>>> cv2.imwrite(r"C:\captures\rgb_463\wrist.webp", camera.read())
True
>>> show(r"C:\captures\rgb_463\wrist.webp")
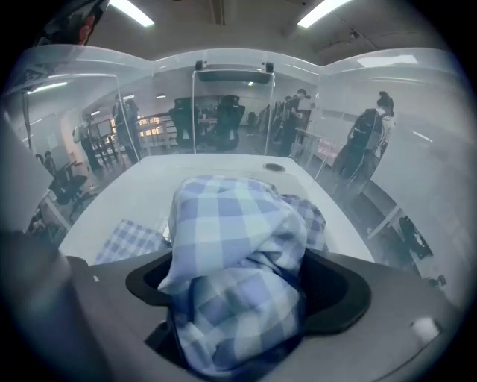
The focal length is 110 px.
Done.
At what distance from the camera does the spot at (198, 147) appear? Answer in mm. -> 1103 millimeters
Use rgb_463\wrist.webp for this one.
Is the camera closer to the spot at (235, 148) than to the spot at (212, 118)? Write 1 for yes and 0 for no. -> 0
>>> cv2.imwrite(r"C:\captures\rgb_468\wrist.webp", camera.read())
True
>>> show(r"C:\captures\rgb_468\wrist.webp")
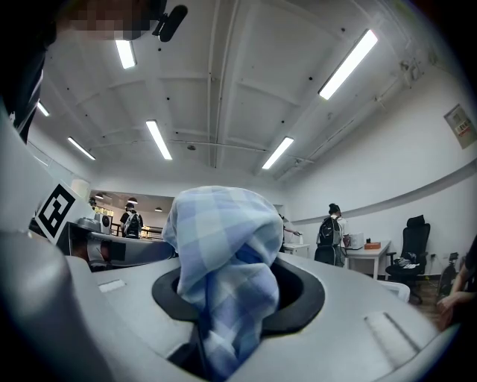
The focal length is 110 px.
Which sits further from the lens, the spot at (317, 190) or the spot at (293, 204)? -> the spot at (293, 204)
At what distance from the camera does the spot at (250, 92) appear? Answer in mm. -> 1606 millimeters
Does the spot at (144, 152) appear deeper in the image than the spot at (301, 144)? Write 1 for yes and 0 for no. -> 1
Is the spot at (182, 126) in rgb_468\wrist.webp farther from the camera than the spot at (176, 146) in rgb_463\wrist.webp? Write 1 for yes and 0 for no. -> 1
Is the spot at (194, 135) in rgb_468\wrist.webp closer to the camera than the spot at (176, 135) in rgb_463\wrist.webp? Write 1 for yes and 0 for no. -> 0
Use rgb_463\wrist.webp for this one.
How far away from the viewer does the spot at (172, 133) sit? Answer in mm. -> 993 millimeters
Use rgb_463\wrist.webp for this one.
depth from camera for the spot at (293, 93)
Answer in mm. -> 831 millimeters
